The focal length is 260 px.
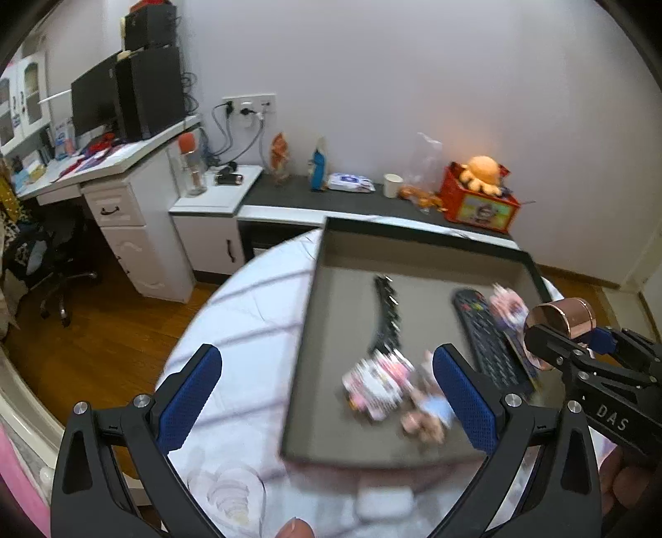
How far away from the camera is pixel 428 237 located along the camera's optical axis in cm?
27.5

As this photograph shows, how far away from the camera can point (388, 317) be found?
0.781 ft

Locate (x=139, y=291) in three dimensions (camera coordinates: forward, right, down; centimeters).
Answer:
(104.5, -93.9, 9.5)

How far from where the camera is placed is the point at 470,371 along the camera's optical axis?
8.1 cm

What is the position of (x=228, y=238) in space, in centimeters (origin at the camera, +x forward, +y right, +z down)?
(94.6, -37.9, -13.4)

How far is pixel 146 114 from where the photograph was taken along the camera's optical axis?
61.6 centimetres

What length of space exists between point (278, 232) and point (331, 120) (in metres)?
0.523

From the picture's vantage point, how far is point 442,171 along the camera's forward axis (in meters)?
1.011

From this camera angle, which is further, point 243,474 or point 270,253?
point 270,253

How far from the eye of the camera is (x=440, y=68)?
2.243ft

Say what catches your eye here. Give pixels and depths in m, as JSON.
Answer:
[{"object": "black remote", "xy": [488, 339], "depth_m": 0.218}, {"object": "dark-topped low cabinet", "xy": [364, 198], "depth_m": 1.003}, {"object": "table", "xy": [248, 323], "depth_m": 0.241}, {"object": "grey open box", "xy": [331, 265], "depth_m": 0.297}, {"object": "white desk", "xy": [123, 165], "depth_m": 0.560}]

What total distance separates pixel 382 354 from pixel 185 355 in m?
0.185

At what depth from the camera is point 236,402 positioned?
0.610ft

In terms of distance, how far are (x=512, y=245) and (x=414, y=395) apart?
104.0cm

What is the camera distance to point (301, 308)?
260 millimetres

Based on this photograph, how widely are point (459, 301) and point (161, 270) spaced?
41.81 inches

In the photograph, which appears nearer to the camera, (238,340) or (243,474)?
(243,474)

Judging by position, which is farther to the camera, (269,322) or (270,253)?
(270,253)
